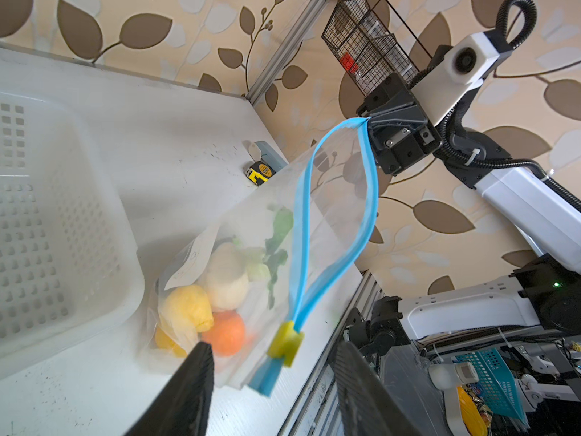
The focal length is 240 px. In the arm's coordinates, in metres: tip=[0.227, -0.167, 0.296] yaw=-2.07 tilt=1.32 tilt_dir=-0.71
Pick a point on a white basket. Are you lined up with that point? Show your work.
White basket: at (35, 277)
Going straight down, the gripper lands at: (101, 434)
Gap right in the image: about -0.124 m
Gap up in the image: about 0.121 m
Image right, in the arm's axes = (cos(yaw), sin(yaw)) = (cos(-2.07), sin(-2.07)) = (-0.479, -0.878)
Image up, in the arm's axes = (-sin(yaw), cos(yaw)) = (0.878, -0.479)
Move = gap right * image right + gap up * image up = -0.124 * (-0.479, -0.878) + 0.121 * (0.878, -0.479) = (0.166, 0.051) m
New position = tip + move = (0.227, -0.167) + (0.166, 0.051) = (0.393, -0.116) m
Length of the move = sqrt(0.166^2 + 0.051^2) = 0.174 m
Lined up (within 0.02 m)? 0.174 >= 0.02, so no
